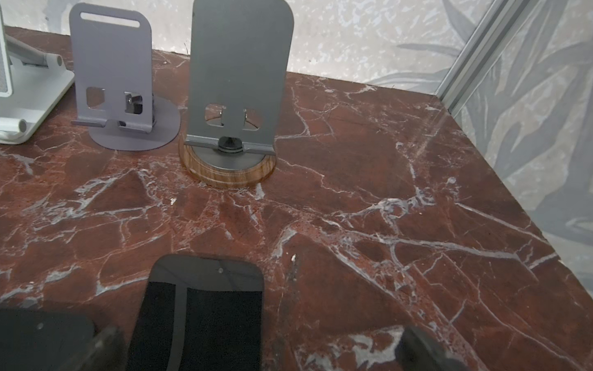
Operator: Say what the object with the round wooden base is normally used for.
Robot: Holding up a phone or tablet
Operator: Need depth of the empty wood-based stand near (237, 73) from the camera.
Robot: 0.192 m.
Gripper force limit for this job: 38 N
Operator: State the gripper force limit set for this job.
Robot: 38 N
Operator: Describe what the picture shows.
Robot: Several empty device stands stand at the back left of a reddish-brown marbled surface with pale veins, with dark flat objects at the near edge and a pale patterned wall behind.
Operator: Which is closer to where the photo was taken from, the spot at pixel (73, 344) or the spot at pixel (269, 278)?
Robot: The spot at pixel (73, 344).
